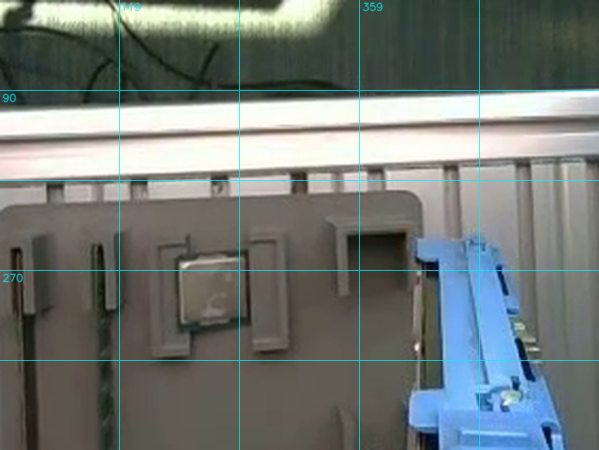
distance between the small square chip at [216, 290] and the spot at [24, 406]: 101 mm
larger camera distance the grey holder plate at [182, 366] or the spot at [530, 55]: the spot at [530, 55]
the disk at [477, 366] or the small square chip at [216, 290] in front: the disk
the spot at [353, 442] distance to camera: 417 mm
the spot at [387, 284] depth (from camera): 430 mm
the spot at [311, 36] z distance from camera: 1260 mm
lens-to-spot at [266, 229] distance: 423 mm
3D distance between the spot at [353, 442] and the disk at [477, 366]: 271 mm
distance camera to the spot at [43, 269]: 416 mm
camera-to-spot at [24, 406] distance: 418 mm
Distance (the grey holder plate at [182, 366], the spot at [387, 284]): 108 mm
